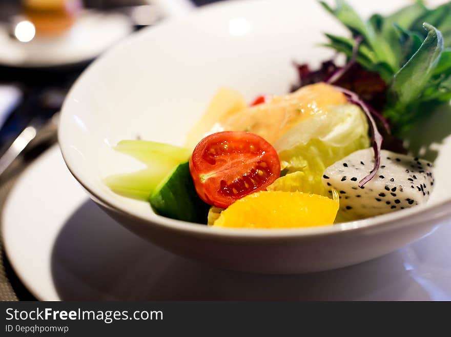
**Jaw opening for the cucumber slice at (179, 197) (mm)? Roughly is fine.**
About 18mm.

**For a two-finger grasp, how wide is the sliced cherry tomato at (232, 166) (mm)? Roughly is fine.**
About 28mm.

**How far is the sliced cherry tomato at (232, 166) from me, looking through this camera (mm)? Roughly is fine.**
About 241mm.

**what's the real distance the iceberg lettuce at (320, 146) to the sliced cherry tomato at (232, 166)
[mm] Roughly is fine.**
About 34mm.

